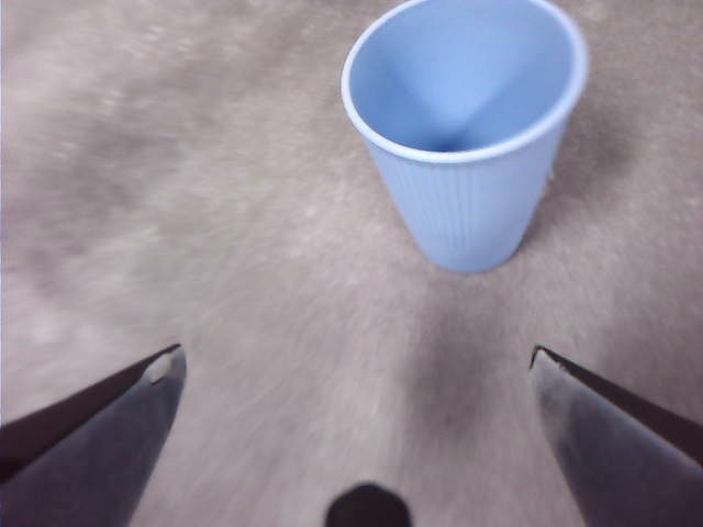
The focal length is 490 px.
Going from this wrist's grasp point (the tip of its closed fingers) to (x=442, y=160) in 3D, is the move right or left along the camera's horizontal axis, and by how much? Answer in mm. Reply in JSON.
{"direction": "right", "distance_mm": 26}

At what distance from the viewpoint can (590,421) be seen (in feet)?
0.347

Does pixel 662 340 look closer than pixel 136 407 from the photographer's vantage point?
No

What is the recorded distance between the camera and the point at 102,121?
37.5 centimetres

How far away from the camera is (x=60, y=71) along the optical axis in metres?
0.421

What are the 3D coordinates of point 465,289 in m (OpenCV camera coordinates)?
(0.052, 0.014, 0.247)

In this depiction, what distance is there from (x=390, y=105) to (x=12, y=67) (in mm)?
421

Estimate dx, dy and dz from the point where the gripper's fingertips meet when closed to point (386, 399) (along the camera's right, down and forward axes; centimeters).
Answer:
(1.2, 3.8, 9.6)

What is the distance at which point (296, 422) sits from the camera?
234 millimetres

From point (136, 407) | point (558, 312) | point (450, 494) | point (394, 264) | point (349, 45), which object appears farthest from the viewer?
point (349, 45)

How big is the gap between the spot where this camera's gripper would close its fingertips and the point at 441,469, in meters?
0.105

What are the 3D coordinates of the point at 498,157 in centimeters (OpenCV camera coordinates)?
(4.3, -3.3, 15.5)

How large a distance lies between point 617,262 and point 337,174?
0.524ft

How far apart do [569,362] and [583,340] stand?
114 mm

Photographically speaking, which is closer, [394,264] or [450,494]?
[450,494]

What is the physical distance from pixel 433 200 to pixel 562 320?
0.313 feet

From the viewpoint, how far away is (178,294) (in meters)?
0.284

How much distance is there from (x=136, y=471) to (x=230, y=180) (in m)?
0.235

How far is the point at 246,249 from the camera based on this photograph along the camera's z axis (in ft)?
0.947

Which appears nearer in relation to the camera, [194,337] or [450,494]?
[450,494]

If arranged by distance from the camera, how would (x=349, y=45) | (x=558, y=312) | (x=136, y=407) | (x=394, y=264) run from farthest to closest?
(x=349, y=45), (x=394, y=264), (x=558, y=312), (x=136, y=407)

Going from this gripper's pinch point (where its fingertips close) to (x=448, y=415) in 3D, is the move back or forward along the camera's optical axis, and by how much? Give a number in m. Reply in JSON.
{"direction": "forward", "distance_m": 0.087}

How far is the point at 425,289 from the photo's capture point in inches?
9.90

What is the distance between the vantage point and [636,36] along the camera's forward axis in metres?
0.296

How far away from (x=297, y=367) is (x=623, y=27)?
279 millimetres

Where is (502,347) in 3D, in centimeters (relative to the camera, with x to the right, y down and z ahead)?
(6.6, 4.0, 22.9)

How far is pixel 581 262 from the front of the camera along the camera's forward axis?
23.9 centimetres
